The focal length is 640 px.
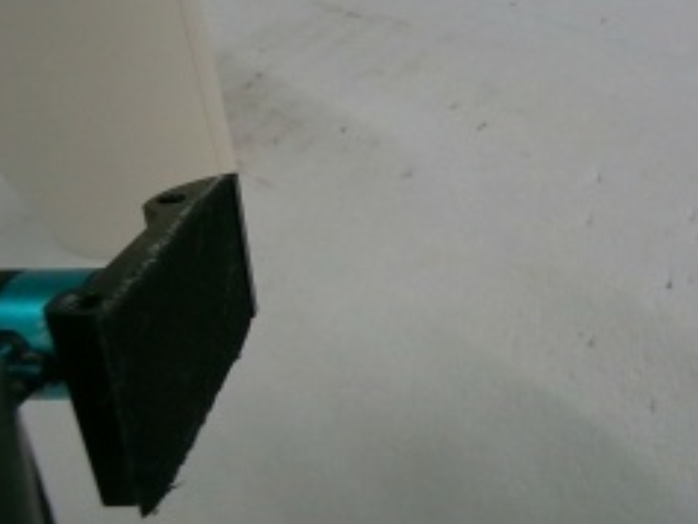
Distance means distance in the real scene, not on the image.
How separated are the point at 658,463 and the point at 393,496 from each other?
0.052 metres

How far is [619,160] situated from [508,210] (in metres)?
0.040

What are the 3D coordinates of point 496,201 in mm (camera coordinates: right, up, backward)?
(41, 17, -174)

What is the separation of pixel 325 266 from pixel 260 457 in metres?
0.052

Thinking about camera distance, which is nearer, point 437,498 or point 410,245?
point 437,498

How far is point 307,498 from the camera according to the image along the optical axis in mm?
125

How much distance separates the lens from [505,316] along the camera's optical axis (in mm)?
147

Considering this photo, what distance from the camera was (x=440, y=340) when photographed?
145mm

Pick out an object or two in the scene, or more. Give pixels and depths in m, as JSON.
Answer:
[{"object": "cup", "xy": [45, 54], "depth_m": 0.130}]

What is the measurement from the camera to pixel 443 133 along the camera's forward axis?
0.651ft

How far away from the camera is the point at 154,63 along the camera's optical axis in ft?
0.465

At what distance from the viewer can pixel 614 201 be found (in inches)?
6.61

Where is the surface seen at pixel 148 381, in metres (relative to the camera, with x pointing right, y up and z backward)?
(-0.023, -0.014, -0.079)

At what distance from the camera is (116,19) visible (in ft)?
0.430

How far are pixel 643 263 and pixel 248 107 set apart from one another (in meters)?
0.138

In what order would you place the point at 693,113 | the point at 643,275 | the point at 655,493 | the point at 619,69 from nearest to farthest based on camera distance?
the point at 655,493
the point at 643,275
the point at 693,113
the point at 619,69

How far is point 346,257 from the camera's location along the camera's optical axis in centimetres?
16.7

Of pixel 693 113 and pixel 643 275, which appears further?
pixel 693 113
